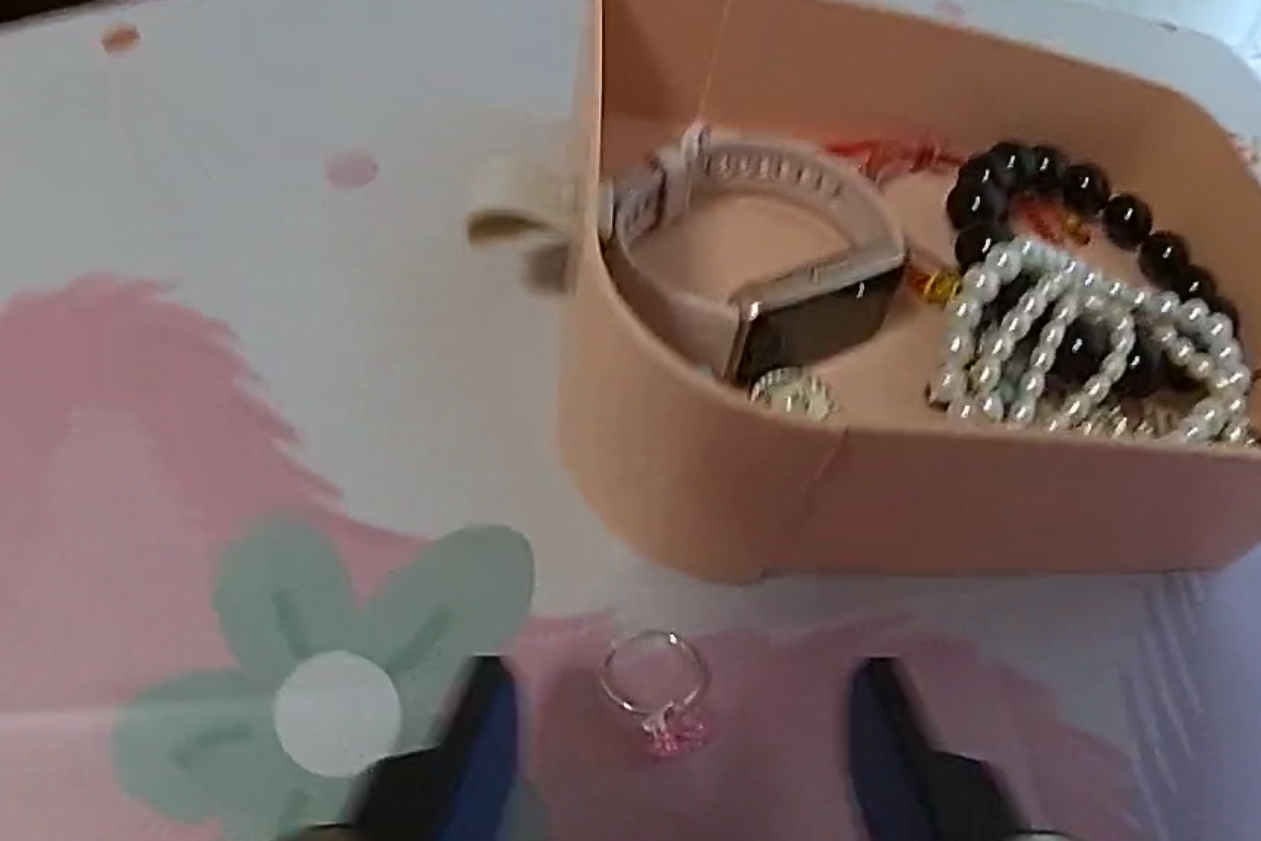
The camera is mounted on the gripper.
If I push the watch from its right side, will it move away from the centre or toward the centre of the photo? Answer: Toward the centre.
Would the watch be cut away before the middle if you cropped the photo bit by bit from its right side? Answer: Yes.
